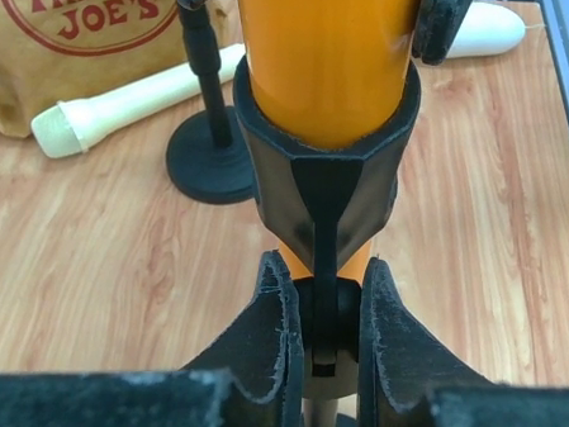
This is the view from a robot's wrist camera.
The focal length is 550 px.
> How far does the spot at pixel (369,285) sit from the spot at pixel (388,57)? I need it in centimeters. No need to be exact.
5cm
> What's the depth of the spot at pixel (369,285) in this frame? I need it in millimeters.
Around 116mm.
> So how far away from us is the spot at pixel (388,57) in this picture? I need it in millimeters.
Looks like 95mm.
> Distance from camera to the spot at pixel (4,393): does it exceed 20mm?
yes
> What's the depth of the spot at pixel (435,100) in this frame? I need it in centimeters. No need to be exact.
I'd say 55cm.
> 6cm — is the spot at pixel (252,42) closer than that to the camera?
no
